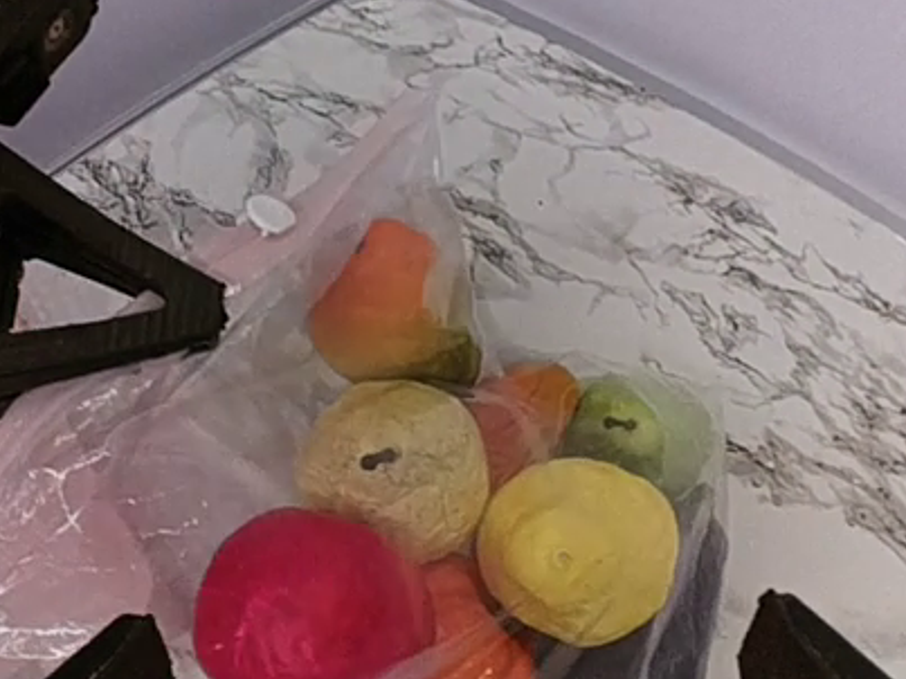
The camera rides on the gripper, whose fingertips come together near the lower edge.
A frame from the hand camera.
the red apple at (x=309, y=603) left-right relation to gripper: left
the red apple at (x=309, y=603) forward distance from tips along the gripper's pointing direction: 7.3 centimetres
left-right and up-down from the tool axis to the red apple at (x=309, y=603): left: 3.8 centimetres, then down: 8.1 centimetres
